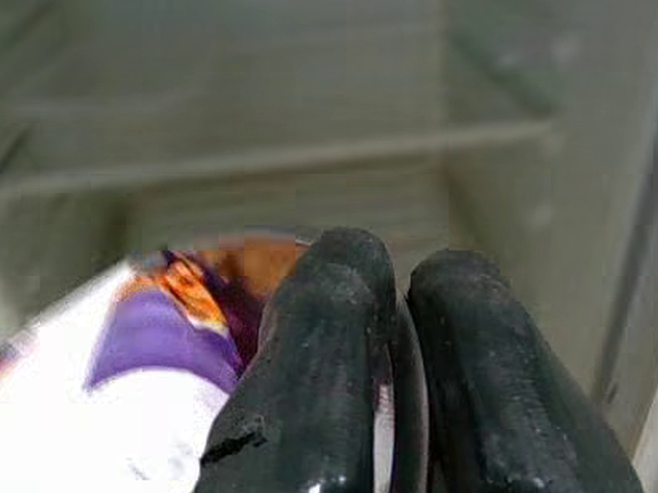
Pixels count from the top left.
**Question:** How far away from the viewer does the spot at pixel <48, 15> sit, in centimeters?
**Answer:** 55 cm.

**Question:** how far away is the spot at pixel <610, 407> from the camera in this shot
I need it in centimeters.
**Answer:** 41 cm.

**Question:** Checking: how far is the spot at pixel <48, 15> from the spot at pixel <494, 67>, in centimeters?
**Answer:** 38 cm.

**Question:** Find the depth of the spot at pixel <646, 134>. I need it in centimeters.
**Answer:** 34 cm.

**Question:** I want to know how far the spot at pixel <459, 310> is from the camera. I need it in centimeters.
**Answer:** 8 cm.

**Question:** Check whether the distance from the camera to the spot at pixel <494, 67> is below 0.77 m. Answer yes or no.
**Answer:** Yes.

